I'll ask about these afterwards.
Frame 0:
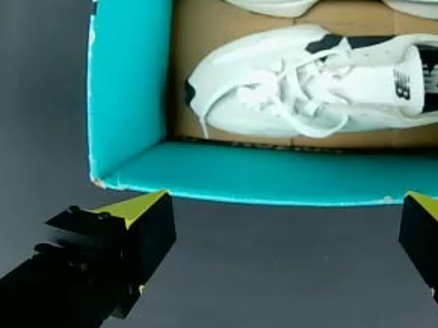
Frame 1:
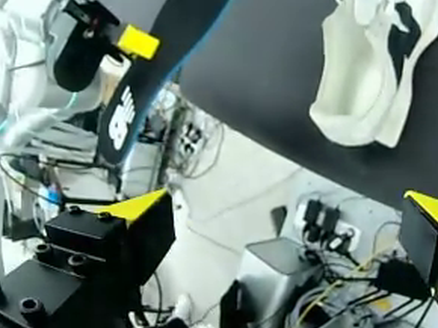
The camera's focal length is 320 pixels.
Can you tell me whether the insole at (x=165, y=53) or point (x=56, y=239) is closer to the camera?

point (x=56, y=239)

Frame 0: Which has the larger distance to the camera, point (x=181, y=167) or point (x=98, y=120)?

point (x=181, y=167)

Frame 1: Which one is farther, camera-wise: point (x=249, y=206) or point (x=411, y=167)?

point (x=249, y=206)

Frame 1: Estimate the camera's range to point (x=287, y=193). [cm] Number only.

143.4

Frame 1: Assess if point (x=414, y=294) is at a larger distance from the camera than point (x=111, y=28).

Yes.

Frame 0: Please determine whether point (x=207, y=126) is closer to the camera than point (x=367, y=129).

No.

